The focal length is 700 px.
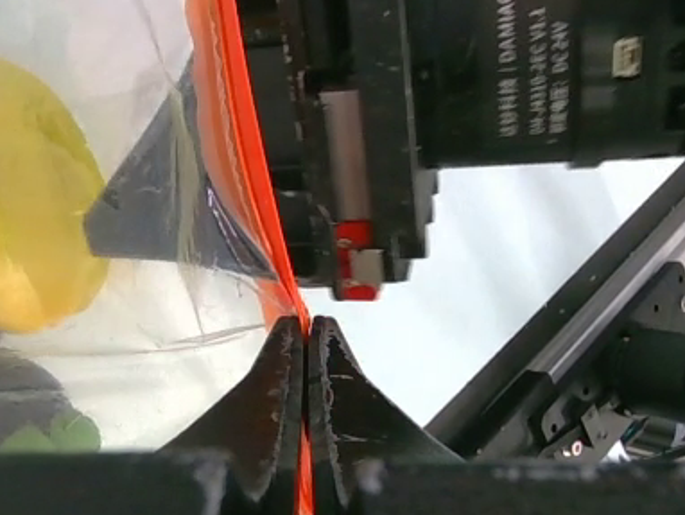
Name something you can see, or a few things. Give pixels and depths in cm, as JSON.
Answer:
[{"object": "orange zipper strip", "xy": [207, 29], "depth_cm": 14.8}]

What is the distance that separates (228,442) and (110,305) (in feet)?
0.757

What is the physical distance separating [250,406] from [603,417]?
454 millimetres

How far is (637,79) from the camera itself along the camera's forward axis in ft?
0.467

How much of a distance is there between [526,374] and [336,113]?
1.242 feet

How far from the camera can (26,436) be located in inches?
10.71

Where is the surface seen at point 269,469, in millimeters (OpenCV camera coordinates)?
(-8, 22, 72)

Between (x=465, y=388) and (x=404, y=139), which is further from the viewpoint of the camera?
(x=465, y=388)

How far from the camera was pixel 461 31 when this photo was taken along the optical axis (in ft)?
0.478

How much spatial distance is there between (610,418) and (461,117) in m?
0.409

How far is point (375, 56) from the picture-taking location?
137 millimetres

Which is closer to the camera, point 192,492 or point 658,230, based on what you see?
point 192,492

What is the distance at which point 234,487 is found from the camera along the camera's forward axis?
0.040 meters

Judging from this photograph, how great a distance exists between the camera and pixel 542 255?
47.9 cm

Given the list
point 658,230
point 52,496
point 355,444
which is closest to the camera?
point 52,496

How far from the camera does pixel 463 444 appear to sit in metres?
0.448

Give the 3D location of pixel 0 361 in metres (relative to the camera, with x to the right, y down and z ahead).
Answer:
(-0.135, 0.041, 0.269)

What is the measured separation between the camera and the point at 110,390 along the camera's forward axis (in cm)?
30.2
